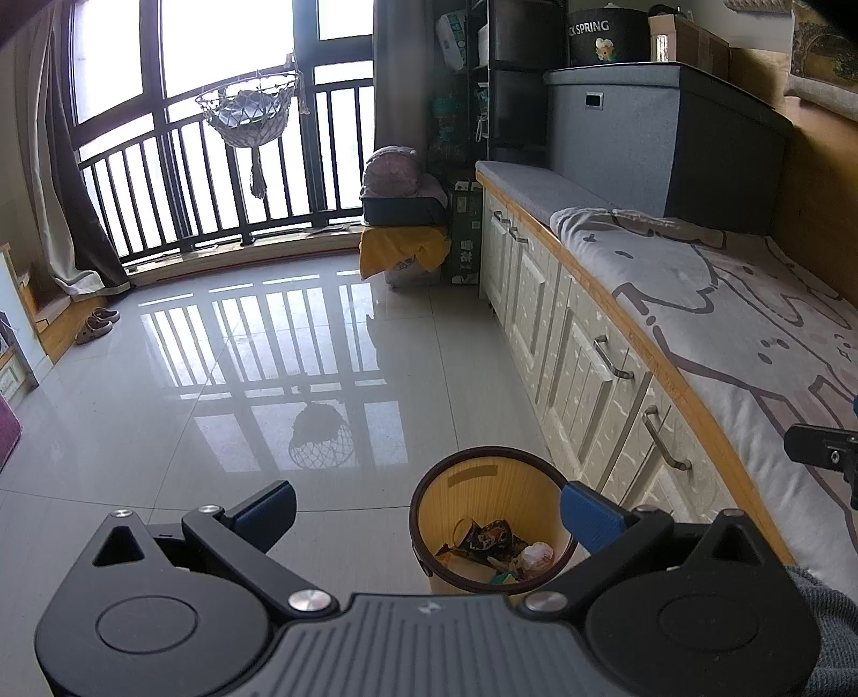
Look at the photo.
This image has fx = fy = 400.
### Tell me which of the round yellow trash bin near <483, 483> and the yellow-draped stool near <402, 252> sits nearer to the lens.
the round yellow trash bin

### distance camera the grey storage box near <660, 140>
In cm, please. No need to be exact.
approximately 58 cm

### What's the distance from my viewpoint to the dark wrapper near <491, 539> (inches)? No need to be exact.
approximately 27 in

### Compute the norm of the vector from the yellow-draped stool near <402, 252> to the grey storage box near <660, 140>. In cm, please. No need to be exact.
approximately 104 cm

